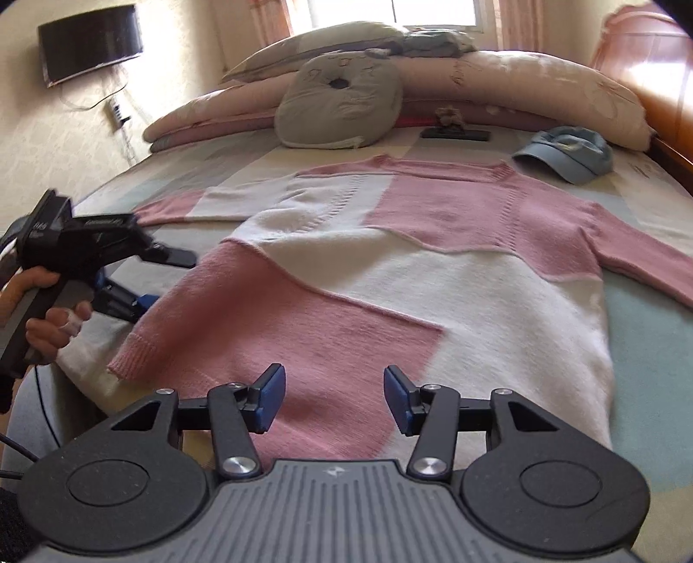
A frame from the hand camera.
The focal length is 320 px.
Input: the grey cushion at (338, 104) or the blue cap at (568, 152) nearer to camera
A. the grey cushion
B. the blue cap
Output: B
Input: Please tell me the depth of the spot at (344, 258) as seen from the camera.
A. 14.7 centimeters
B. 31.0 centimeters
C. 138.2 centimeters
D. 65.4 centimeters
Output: B
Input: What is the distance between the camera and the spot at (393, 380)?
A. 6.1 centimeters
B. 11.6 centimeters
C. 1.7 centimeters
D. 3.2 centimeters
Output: B
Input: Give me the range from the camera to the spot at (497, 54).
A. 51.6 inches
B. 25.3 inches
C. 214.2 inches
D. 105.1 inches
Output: B
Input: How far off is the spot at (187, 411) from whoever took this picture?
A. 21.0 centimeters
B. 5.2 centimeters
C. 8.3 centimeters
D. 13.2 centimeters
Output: C
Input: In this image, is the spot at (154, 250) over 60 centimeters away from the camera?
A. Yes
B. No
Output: B
